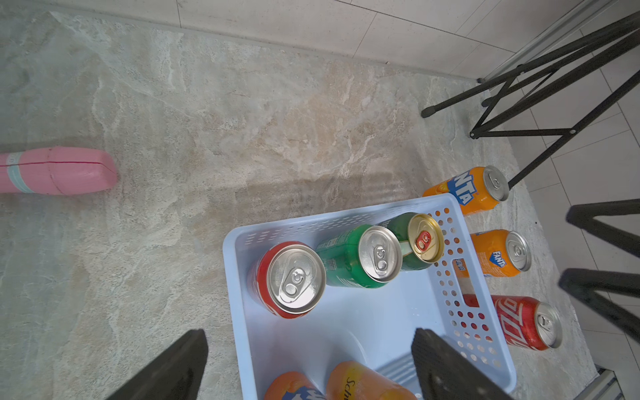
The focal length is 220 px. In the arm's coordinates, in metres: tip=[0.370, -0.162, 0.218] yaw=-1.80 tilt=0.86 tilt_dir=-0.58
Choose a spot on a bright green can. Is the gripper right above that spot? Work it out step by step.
Bright green can: at (361, 257)
Spot straight below the gripper: (266, 314)
Gap right in the image ≈ 0.086 m
Gap up in the image ≈ 0.044 m
Image right, in the arm's axes = (cos(yaw), sin(yaw)) = (cos(-1.80), sin(-1.80)) = (-0.227, -0.974)
Image up, in the arm's axes = (-sin(yaw), cos(yaw)) = (0.974, -0.227)
Move = gap right · image right + gap up · image up = 0.086 · (-0.227, -0.974) + 0.044 · (0.974, -0.227) = (0.023, -0.094) m
Goal = tip + move = (0.370, -0.162) + (0.023, -0.094) = (0.393, -0.256) m
Length of the move = √(0.023² + (-0.094)²) = 0.097 m
Lined up (within 0.02 m)? 0.097 ≥ 0.02, so no
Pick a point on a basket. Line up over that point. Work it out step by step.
Basket: at (361, 324)
Spot straight below the gripper: (266, 314)
Gap right in the image ≈ 0.153 m
Gap up in the image ≈ -0.027 m
Image right, in the arm's axes = (cos(yaw), sin(yaw)) = (cos(-1.80), sin(-1.80)) = (-0.227, -0.974)
Image up, in the arm's axes = (-sin(yaw), cos(yaw)) = (0.974, -0.227)
Move = gap right · image right + gap up · image up = 0.153 · (-0.227, -0.974) + (-0.027) · (0.974, -0.227) = (-0.061, -0.143) m
Goal = tip + move = (0.370, -0.162) + (-0.061, -0.143) = (0.309, -0.305) m
Length of the move = √((-0.061)² + (-0.143)²) = 0.155 m
Already lined up (within 0.02 m)? 0.155 ≥ 0.02, so no
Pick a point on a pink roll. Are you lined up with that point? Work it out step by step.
Pink roll: at (67, 171)
Spot straight below the gripper: (266, 314)
Gap right in the image ≈ -0.182 m
Gap up in the image ≈ 0.118 m
Image right, in the arm's axes = (cos(yaw), sin(yaw)) = (cos(-1.80), sin(-1.80)) = (-0.227, -0.974)
Image up, in the arm's axes = (-sin(yaw), cos(yaw)) = (0.974, -0.227)
Move = gap right · image right + gap up · image up = -0.182 · (-0.227, -0.974) + 0.118 · (0.974, -0.227) = (0.156, 0.150) m
Goal = tip + move = (0.370, -0.162) + (0.156, 0.150) = (0.526, -0.012) m
Length of the move = √(0.156² + 0.150²) = 0.216 m
Lined up (within 0.02 m)? 0.216 ≥ 0.02, so no
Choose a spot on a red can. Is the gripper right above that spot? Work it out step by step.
Red can: at (530, 320)
Spot straight below the gripper: (266, 314)
Gap right in the image ≈ 0.339 m
Gap up in the image ≈ -0.021 m
Image right, in the arm's axes = (cos(yaw), sin(yaw)) = (cos(-1.80), sin(-1.80)) = (-0.227, -0.974)
Image up, in the arm's axes = (-sin(yaw), cos(yaw)) = (0.974, -0.227)
Move = gap right · image right + gap up · image up = 0.339 · (-0.227, -0.974) + (-0.021) · (0.974, -0.227) = (-0.097, -0.325) m
Goal = tip + move = (0.370, -0.162) + (-0.097, -0.325) = (0.273, -0.487) m
Length of the move = √((-0.097)² + (-0.325)²) = 0.339 m
Lined up (within 0.02 m)? 0.339 ≥ 0.02, so no
